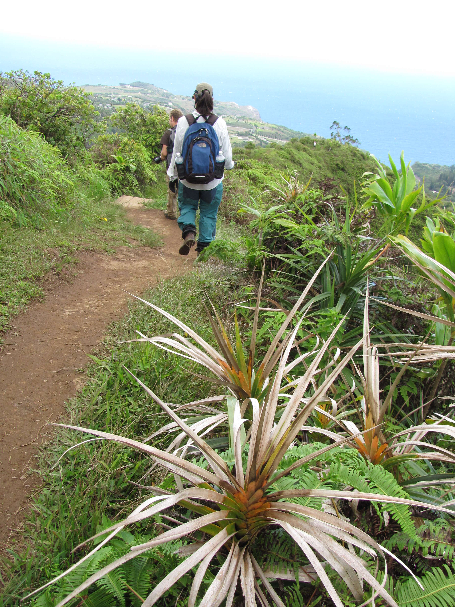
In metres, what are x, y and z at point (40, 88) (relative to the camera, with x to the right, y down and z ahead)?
(-3.78, -4.36, 7.45)

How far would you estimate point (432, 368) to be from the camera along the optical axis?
256 cm

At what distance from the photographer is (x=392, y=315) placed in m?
2.95

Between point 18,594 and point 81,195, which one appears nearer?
point 18,594

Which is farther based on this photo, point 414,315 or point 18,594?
point 414,315

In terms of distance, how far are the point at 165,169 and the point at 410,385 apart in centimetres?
932

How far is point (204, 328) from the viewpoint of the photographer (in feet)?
9.27

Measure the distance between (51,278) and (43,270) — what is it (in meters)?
0.12

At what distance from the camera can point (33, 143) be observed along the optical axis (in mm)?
5332

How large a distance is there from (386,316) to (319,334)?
832 millimetres

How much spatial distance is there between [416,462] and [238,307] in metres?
1.62

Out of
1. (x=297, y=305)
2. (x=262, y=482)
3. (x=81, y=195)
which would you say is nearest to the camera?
(x=262, y=482)

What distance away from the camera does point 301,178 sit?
1462cm

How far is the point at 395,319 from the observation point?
2.83 meters

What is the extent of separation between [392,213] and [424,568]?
2.78m

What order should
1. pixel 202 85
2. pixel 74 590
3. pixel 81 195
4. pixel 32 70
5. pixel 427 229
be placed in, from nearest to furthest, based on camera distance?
pixel 74 590, pixel 427 229, pixel 202 85, pixel 81 195, pixel 32 70

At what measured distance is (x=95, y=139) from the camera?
28.3 feet

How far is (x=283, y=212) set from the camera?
12.9 ft

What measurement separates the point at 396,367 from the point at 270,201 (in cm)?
477

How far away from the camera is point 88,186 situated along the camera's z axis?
6.52 metres

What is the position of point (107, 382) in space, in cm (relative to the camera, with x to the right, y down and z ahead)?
(-75, 50, 230)

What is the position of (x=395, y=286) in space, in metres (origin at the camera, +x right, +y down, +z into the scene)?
(1.39, -0.14, 3.06)
